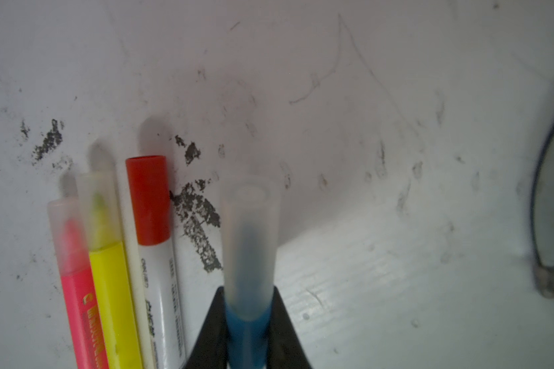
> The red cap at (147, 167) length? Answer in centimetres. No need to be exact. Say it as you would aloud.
Four centimetres.
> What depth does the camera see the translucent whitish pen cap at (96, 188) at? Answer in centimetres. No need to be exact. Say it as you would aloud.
Eleven centimetres.
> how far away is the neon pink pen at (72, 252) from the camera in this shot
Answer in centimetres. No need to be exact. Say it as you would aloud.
Eleven centimetres.
